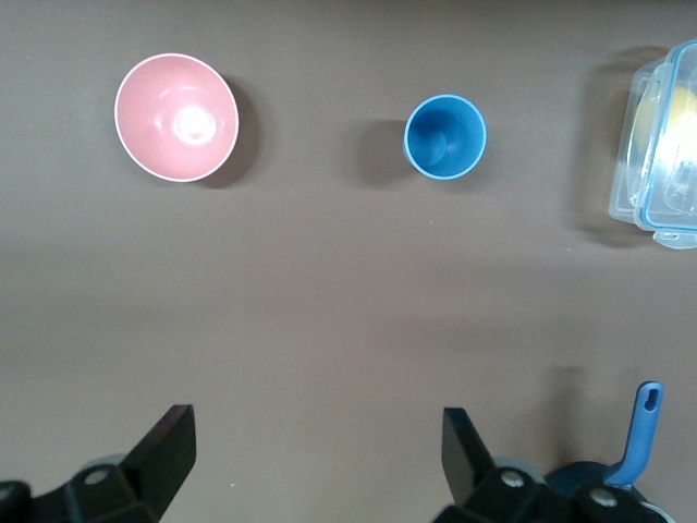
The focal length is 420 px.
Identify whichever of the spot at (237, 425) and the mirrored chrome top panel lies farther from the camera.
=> no mirrored chrome top panel in this image
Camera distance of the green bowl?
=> not found
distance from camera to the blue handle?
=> approximately 0.511 metres
